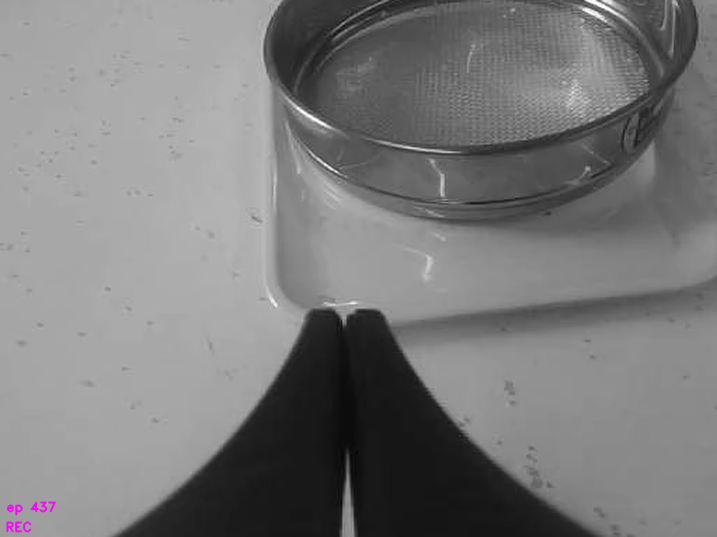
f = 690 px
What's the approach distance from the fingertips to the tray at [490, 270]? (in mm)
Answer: 164 millimeters.
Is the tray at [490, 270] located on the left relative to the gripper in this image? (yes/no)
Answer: No.
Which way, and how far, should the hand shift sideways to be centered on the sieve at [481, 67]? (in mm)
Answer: 84 millimeters right.
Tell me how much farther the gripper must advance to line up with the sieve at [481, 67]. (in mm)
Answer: 293 millimeters.
